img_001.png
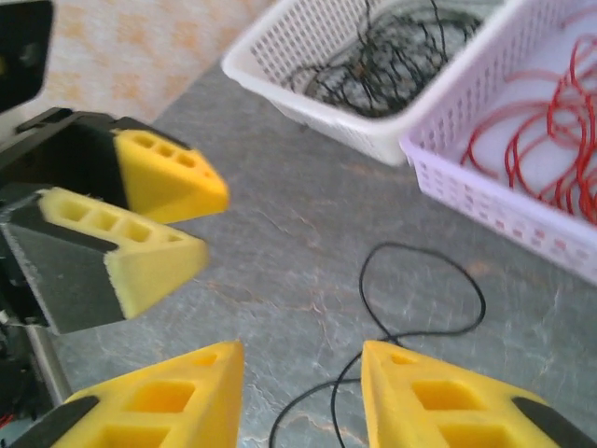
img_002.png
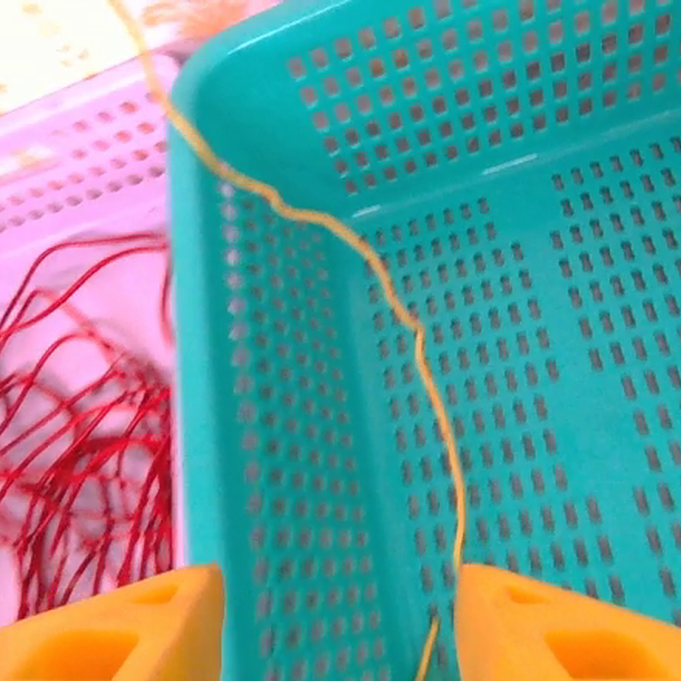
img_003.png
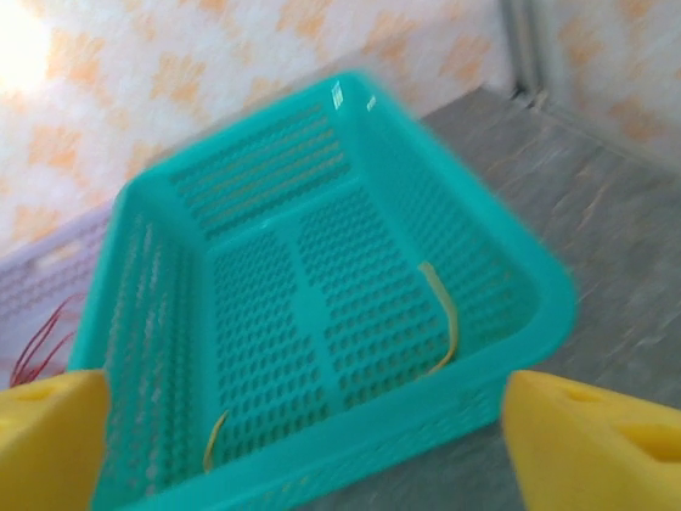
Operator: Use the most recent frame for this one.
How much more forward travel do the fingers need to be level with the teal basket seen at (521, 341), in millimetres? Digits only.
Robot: 71
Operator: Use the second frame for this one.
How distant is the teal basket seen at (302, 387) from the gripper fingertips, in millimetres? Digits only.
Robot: 156
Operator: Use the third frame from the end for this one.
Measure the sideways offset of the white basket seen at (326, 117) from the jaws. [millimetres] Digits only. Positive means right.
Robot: 21
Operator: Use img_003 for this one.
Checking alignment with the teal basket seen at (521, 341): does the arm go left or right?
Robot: right
